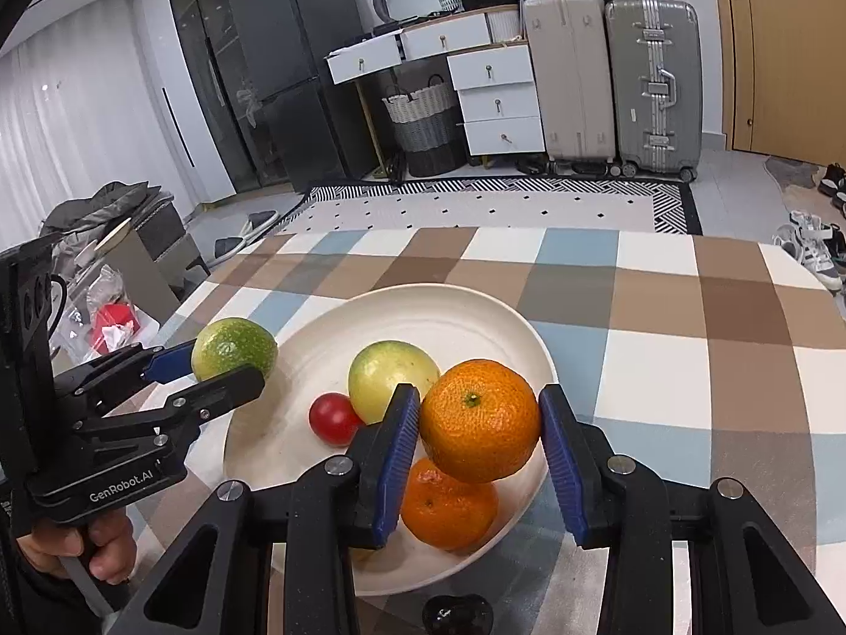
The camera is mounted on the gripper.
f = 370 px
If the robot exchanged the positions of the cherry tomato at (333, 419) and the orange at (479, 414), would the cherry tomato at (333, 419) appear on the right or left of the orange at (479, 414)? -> right
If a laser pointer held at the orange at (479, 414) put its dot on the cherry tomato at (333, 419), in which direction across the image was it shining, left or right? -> left
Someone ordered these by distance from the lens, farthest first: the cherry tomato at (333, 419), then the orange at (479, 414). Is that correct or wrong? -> correct
